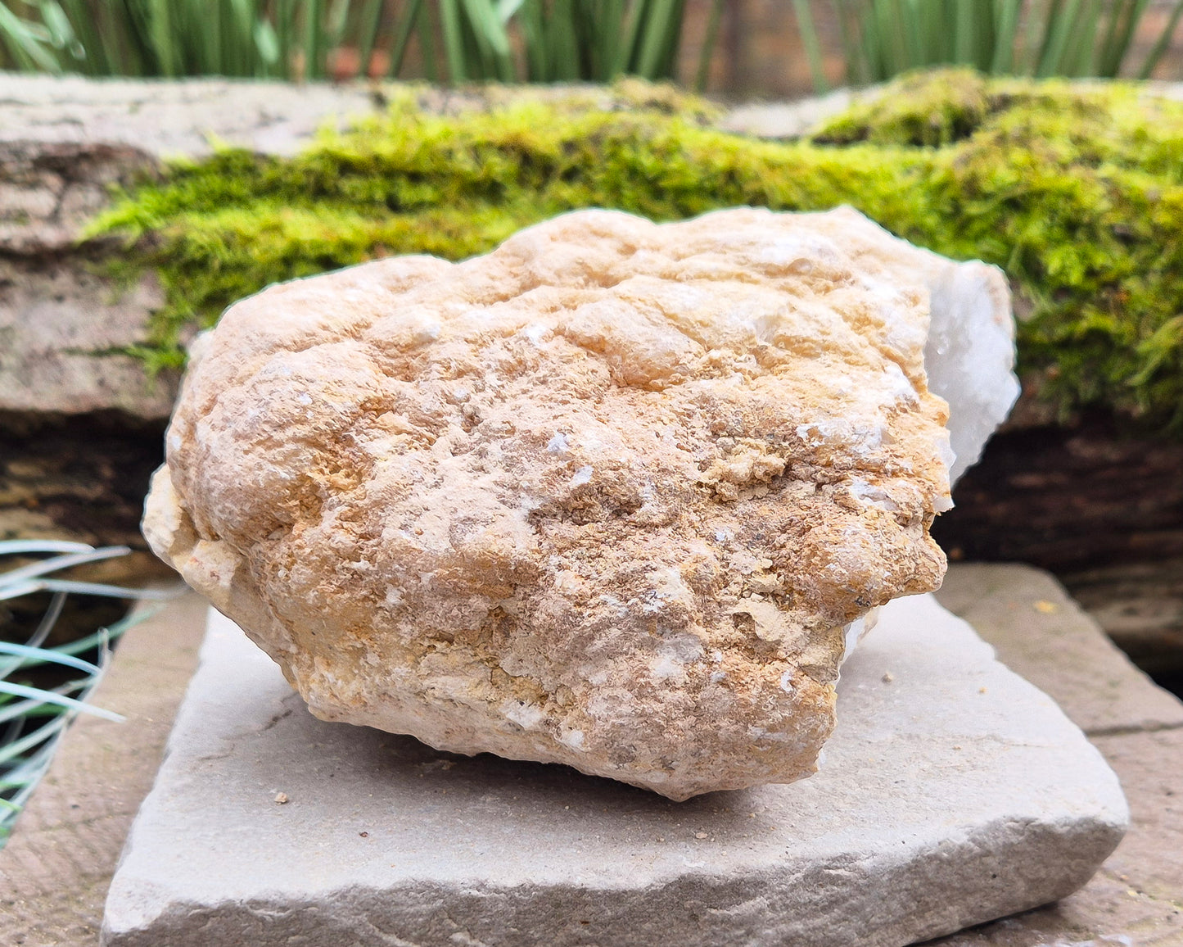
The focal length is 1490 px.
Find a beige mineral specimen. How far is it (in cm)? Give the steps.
Pixel: (576, 487)
Edges: (145, 522), (949, 457)
Size in pixels = sqrt((949 - 145)^2 + (522 - 457)^2) = 807 px
Actual size: about 14.5 cm
Distance = focal length * actual size / size in pixels = 1490 * 14.5 / 807 = 26.8 cm
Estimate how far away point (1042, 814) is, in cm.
27.7
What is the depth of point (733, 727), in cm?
25.5
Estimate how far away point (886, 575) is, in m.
0.256
